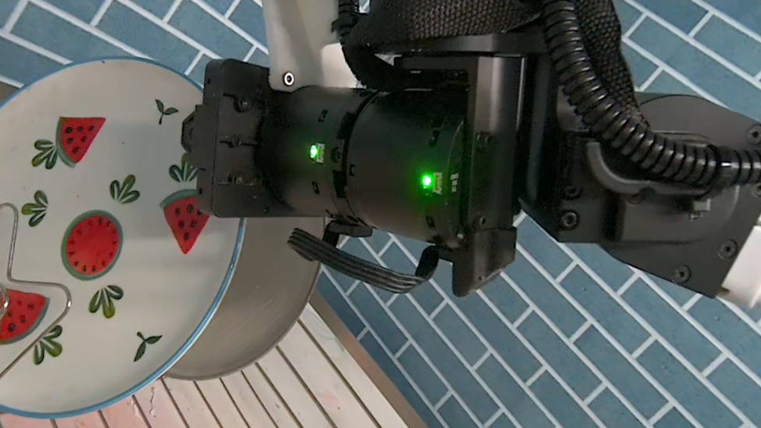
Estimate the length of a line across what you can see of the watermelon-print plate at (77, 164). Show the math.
Actual size ≈ 20.3 cm
Edge pixels: (37, 81), (135, 390)
Size in the image = √((135 - 37)² + (390 - 81)²) = 324 px
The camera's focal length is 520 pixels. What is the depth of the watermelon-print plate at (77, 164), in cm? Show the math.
Distance = focal length × actual size / size in the image = 520 × 20.3 / 324 = 32.6 cm
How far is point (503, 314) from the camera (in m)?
0.74
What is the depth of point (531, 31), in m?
0.15
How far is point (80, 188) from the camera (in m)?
0.33
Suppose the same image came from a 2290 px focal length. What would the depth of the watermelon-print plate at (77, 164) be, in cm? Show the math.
Distance = focal length × actual size / size in the image = 2290 × 20.3 / 324 = 143.5 cm
